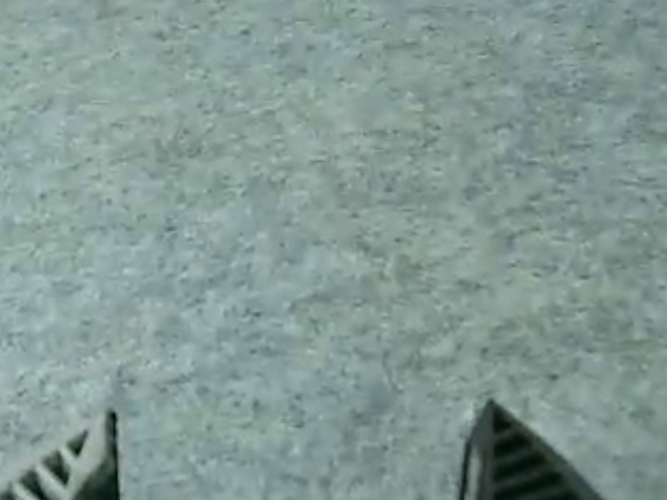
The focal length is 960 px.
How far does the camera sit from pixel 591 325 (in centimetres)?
24.8

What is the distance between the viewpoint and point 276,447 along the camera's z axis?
240 millimetres

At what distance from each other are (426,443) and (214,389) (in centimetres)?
5.8

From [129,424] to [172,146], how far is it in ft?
0.37

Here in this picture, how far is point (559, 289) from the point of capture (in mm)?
257

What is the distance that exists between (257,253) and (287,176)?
3.2cm

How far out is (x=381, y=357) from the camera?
0.25 m

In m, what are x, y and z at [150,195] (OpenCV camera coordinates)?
(-0.060, -0.018, 0.312)

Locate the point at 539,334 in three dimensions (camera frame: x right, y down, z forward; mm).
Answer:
(51, 21, 249)

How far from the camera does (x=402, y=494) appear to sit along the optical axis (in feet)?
0.74

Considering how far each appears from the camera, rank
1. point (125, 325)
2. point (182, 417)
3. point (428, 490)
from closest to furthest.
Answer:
1. point (428, 490)
2. point (182, 417)
3. point (125, 325)

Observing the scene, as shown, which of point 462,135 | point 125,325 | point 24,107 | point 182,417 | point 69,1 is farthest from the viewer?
point 69,1

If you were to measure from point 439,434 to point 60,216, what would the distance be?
15.2 centimetres

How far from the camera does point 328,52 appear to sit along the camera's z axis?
0.34m

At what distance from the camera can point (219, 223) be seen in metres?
0.30

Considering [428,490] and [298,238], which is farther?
[298,238]

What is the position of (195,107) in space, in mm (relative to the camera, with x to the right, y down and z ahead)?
(-49, -50, 339)

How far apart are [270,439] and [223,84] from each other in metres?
0.15

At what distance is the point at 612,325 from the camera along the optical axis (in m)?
0.25

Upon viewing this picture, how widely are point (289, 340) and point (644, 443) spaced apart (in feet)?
0.30

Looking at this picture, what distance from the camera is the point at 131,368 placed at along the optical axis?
0.869 ft

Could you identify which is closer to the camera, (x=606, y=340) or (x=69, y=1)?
(x=606, y=340)

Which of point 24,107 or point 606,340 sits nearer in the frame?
point 606,340
